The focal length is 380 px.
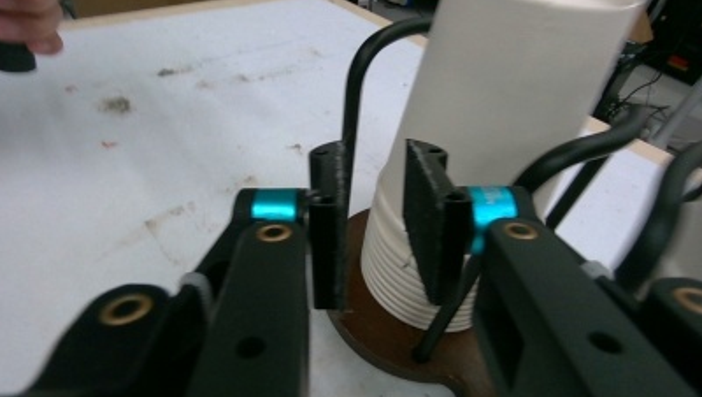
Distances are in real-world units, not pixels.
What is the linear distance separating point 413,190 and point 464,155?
25 millimetres

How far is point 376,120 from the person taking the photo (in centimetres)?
33.8

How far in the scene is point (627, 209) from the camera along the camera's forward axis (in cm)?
28.4

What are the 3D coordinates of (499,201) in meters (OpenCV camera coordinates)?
(0.032, 0.001, 0.083)

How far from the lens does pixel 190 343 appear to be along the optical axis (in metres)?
0.06

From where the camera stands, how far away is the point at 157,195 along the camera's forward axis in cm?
24.4

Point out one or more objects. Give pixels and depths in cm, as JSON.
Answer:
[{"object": "stacked cups", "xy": [506, 116], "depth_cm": 11.5}]

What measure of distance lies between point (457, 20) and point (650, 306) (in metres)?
0.09

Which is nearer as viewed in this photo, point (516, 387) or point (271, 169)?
point (516, 387)

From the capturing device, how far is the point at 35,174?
9.71 inches

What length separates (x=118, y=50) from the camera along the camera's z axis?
385mm

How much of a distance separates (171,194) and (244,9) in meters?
0.36

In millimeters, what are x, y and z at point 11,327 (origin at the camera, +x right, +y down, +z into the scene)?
(-159, 60, 175)

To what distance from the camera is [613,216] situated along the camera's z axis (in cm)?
27.6

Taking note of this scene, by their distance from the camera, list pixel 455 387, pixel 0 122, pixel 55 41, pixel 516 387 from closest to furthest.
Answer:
pixel 516 387
pixel 455 387
pixel 55 41
pixel 0 122

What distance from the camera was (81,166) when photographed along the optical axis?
10.13 inches
